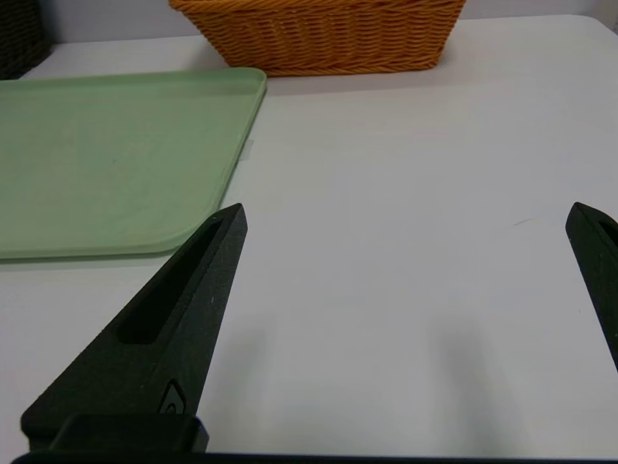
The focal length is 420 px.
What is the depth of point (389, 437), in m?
0.171
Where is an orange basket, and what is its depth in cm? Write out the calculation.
Location: (292, 37)
Endpoints: (206, 37), (447, 37)
Size in the image = 447 − 206 = 241 px
Real size ≈ 24.9 cm
Distance from the camera = focal length × real size / size in the image = 420 × 24.9 / 241 = 43.4 cm
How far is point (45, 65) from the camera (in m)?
0.536
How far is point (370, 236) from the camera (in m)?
0.259
